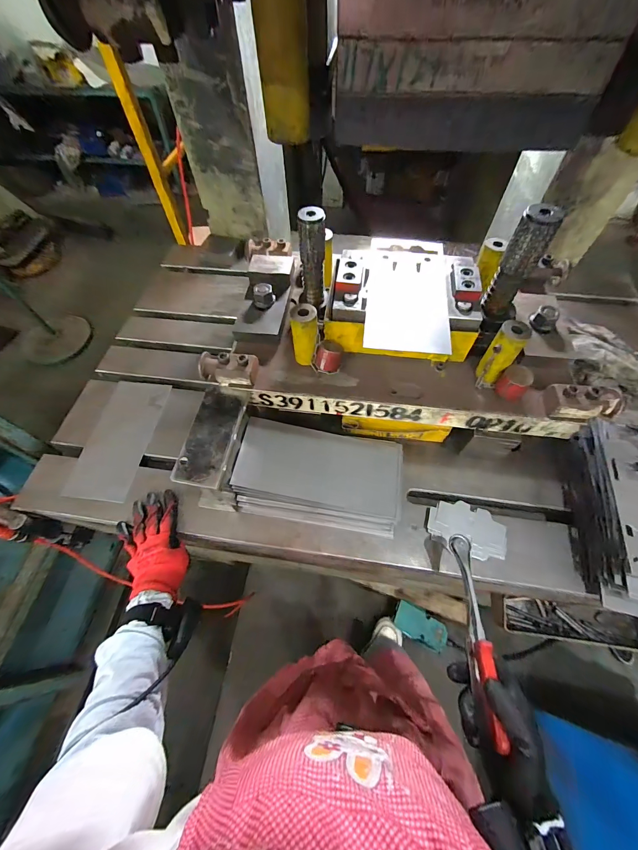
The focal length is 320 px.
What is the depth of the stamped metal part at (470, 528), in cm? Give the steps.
Endpoints: (428, 517), (506, 545)
Physical span ≈ 13.5 cm
Span in pixels = √((506 - 428)² + (545 - 517)²) = 83 px
Distance from the camera = focal length × physical span / span in pixels = 320 × 13.5 / 83 = 52.0 cm
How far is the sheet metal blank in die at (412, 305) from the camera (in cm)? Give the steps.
Endpoints: (406, 251), (406, 354)
Physical span ≈ 15.8 cm
Span in pixels = 354 - 251 = 103 px
Distance from the camera = focal length × physical span / span in pixels = 320 × 15.8 / 103 = 49.1 cm
